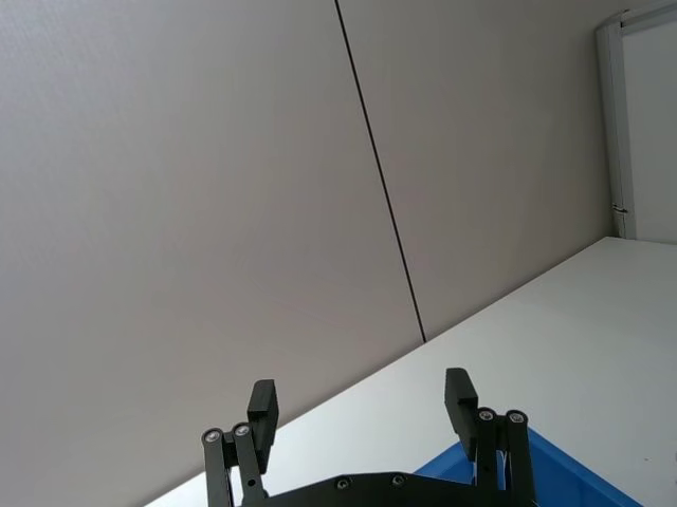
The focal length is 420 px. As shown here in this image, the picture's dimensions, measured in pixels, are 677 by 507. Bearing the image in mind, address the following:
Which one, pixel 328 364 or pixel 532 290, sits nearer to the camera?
pixel 328 364

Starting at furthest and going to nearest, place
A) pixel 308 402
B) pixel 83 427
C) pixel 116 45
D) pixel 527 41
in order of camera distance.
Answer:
1. pixel 527 41
2. pixel 308 402
3. pixel 83 427
4. pixel 116 45

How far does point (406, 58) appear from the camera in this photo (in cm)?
53.0

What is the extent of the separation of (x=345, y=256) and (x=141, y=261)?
236 millimetres

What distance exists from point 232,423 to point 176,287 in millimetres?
182

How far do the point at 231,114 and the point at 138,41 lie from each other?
0.11m

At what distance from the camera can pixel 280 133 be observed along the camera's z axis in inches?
18.71

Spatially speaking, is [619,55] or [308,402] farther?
[619,55]

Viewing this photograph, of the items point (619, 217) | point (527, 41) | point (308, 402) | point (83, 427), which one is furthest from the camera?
point (619, 217)

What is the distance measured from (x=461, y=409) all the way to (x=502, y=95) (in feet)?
1.83

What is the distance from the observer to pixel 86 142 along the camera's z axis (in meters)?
0.40

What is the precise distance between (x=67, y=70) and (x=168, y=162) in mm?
117

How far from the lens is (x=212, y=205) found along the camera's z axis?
455 mm

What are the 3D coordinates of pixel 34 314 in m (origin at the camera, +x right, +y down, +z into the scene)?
(-0.295, 0.064, 0.398)

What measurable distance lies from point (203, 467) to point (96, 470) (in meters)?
0.11

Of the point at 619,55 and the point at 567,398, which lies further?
the point at 619,55

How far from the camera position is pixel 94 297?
418mm

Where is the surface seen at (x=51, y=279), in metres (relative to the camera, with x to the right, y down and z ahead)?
(-0.280, 0.031, 0.400)

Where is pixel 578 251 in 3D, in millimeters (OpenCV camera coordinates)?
(417, 8, 727)

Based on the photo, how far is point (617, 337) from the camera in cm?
49.8

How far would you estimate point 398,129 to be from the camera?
21.26 inches

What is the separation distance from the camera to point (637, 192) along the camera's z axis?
2.208ft

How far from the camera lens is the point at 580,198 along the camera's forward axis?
709mm
